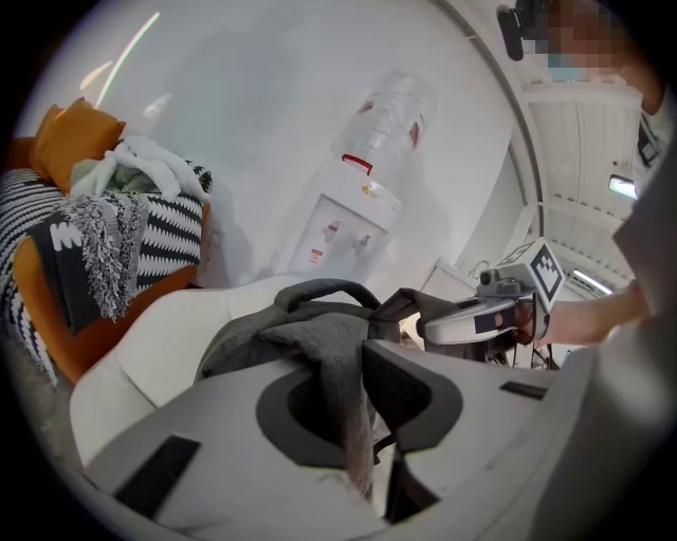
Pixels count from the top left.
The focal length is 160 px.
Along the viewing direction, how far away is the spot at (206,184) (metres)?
0.481 metres or so.
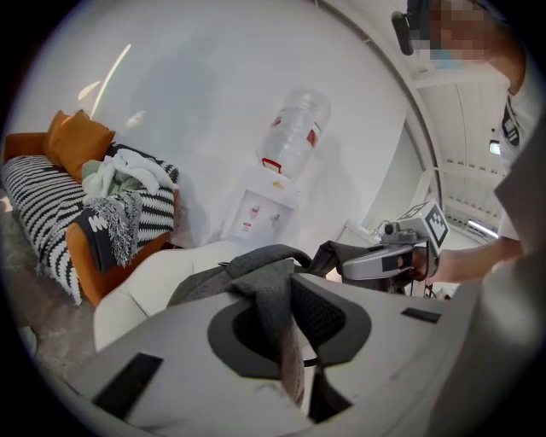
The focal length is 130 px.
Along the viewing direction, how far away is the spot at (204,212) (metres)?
0.780 metres or so.
